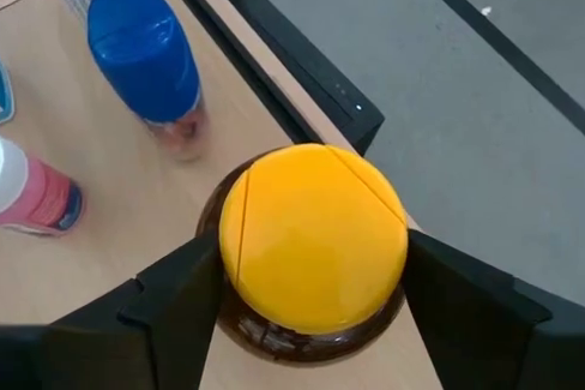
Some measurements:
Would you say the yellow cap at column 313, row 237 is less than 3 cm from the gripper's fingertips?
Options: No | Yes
Yes
